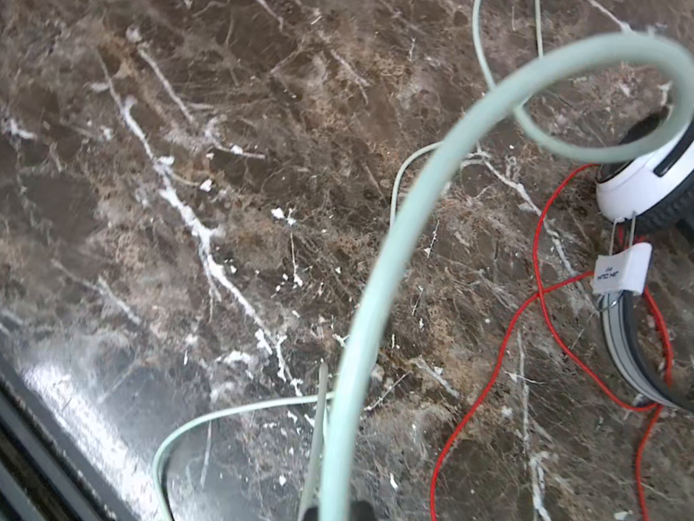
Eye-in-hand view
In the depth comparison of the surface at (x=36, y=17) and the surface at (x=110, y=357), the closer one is the surface at (x=110, y=357).
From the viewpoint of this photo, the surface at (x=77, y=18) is 378 mm away.
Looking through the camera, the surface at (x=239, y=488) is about 291 mm away.
